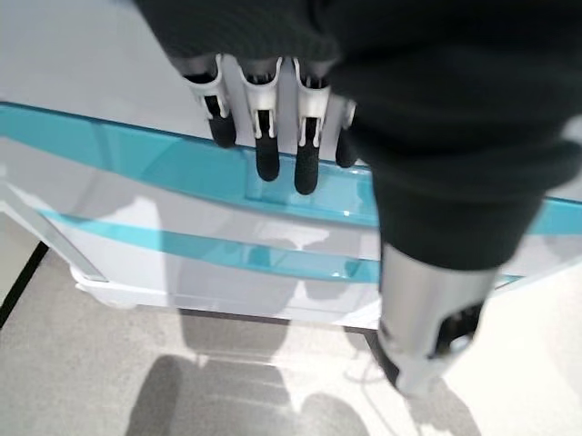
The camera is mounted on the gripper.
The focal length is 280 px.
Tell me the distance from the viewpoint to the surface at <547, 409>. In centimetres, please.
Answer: 52.3 centimetres.
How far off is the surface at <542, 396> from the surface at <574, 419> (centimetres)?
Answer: 6.3 centimetres.
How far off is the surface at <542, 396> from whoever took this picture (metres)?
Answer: 0.536 metres.
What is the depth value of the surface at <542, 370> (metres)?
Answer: 0.567 metres.
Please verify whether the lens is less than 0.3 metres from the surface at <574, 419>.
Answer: No.
